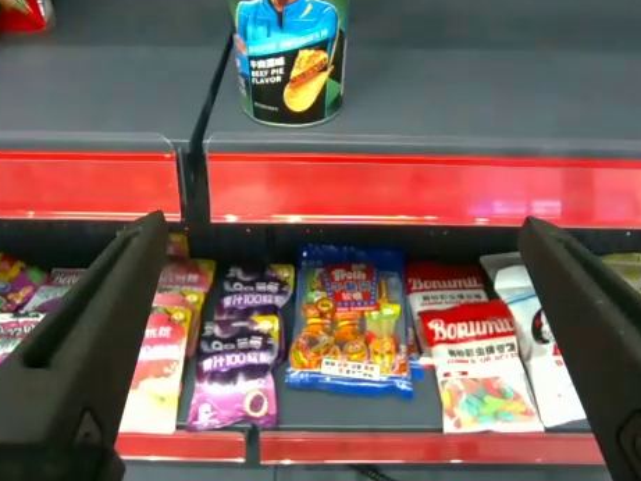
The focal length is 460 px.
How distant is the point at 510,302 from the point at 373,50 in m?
0.416

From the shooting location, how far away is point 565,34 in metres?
0.375

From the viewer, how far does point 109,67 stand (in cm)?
30.3

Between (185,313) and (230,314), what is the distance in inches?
2.33

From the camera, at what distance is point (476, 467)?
1.952 feet

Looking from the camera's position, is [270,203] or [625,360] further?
[270,203]

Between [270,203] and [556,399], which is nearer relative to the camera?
[270,203]

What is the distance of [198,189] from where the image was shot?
0.824ft

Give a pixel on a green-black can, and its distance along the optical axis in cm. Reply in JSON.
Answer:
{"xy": [285, 56], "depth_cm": 23.3}

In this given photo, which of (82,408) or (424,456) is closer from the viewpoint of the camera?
(82,408)

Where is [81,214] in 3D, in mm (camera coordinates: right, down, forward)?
(-135, -14, 251)

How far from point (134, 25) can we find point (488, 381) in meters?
0.533

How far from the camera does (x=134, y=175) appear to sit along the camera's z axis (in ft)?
0.798

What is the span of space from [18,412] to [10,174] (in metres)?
0.227

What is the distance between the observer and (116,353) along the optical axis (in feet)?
0.289

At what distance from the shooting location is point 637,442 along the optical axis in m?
0.082

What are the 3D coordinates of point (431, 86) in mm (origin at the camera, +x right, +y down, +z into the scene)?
(72, -101, 300)

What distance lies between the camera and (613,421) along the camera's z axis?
0.292 feet
